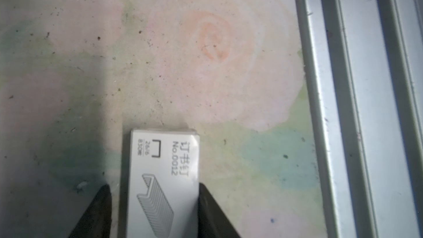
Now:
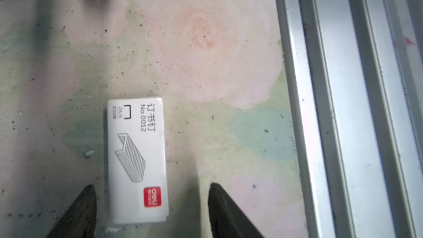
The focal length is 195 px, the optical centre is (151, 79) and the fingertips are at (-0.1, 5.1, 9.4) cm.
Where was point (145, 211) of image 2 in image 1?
out of view
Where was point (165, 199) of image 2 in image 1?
out of view
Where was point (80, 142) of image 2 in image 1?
[71, 173]
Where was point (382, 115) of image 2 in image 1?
[412, 136]
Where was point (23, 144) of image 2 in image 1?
[0, 175]
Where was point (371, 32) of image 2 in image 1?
[401, 41]
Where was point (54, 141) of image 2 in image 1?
[39, 172]
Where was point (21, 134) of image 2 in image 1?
out of view
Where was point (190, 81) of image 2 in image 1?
[198, 99]
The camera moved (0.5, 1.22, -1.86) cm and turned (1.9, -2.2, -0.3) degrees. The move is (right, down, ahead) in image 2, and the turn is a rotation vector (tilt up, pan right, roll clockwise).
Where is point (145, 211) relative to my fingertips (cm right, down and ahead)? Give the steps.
Same point in image 1: out of view, so can't triangulate
Depth ≈ 9.9 cm
Right of the camera ≈ -0.3 cm
Down from the camera ≈ 6.3 cm
Offset = (right, down, depth) - fingertips = (-0.3, 6.3, 9.9) - (-0.1, 5.1, 9.4) = (-0.2, 1.2, 0.5) cm
Would the fingertips close on that exact spot? maybe
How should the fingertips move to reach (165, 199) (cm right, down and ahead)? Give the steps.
Same point in image 1: out of view, so can't triangulate
Depth ≈ 9.9 cm
Right of the camera ≈ 0.7 cm
Down from the camera ≈ 5.7 cm
Offset = (right, down, depth) - fingertips = (0.7, 5.7, 9.9) - (-0.1, 5.1, 9.4) = (0.8, 0.6, 0.5) cm
Would the fingertips close on that exact spot? yes
